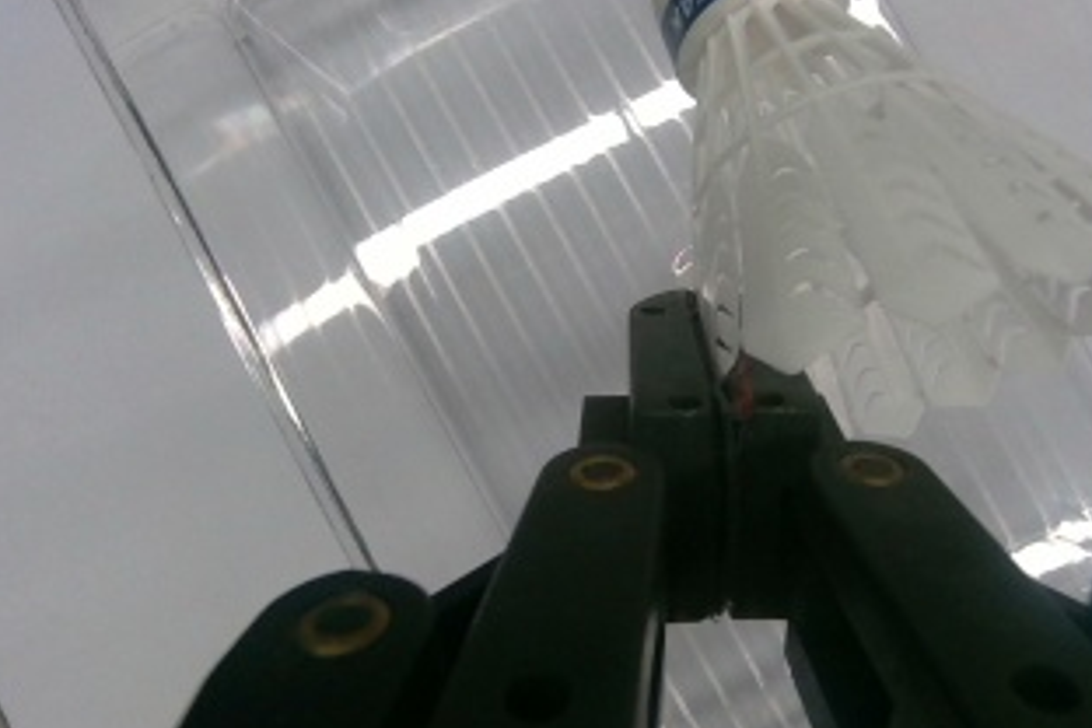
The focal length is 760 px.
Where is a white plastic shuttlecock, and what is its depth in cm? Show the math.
Position in the image: (918, 246)
Edge pixels: (764, 360), (956, 88)
Apparent size = √((956 − 764)² + (360 − 88)²) = 333 px
True size ≈ 4.1 cm
Depth = focal length × true size / apparent size = 760 × 4.1 / 333 = 9.4 cm
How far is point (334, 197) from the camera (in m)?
0.196
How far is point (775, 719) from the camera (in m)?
0.193
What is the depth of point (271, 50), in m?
0.197
